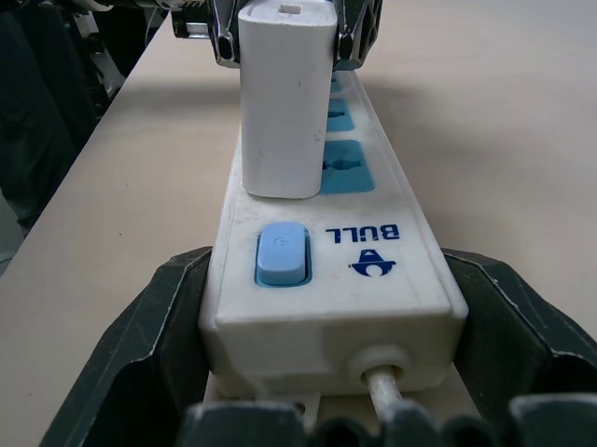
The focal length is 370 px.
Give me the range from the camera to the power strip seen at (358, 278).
Close to 7.8 cm.
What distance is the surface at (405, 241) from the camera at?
Close to 8.6 cm.
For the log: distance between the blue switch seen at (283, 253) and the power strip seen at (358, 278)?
Around 1.7 cm.
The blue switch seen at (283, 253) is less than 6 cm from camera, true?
No.
